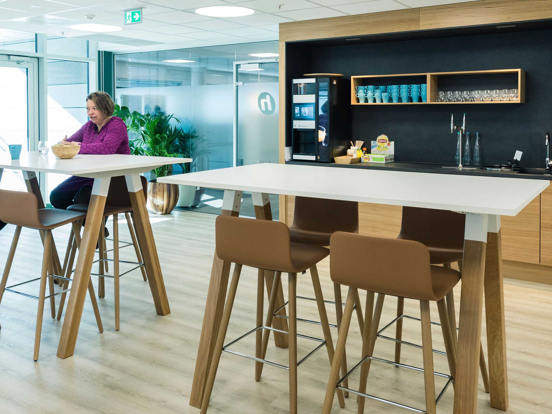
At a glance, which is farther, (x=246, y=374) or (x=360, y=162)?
(x=360, y=162)

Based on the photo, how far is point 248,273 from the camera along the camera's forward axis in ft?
16.1

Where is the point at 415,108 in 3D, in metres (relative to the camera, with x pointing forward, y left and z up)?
(5.73, -1.32, 0.93)

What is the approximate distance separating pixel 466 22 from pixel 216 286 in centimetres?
338

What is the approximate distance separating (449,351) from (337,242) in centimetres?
73

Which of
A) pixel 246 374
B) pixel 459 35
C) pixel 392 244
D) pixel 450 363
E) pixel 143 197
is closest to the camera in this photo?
pixel 392 244

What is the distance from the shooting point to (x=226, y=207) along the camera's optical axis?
2707 millimetres

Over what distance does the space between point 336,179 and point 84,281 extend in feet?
5.03

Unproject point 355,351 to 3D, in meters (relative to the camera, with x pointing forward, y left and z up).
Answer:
(3.31, -0.44, -0.80)

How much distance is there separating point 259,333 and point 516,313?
6.66 ft

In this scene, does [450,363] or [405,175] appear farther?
[405,175]

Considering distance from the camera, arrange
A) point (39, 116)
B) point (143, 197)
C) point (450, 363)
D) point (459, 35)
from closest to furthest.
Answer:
point (450, 363) → point (143, 197) → point (459, 35) → point (39, 116)

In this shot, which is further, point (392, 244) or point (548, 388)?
point (548, 388)

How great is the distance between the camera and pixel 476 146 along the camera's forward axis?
5412 mm

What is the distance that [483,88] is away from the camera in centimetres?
536

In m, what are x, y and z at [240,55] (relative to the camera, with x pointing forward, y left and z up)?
(7.41, 0.44, 1.89)

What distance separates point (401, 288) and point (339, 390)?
0.79 meters

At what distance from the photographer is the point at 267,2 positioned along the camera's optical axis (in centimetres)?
473

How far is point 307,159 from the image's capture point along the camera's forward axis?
5869 mm

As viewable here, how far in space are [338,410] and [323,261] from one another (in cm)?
290

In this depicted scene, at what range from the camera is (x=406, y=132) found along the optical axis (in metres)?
5.82

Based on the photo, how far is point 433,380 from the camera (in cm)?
214

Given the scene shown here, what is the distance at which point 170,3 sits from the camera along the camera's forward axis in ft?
15.8
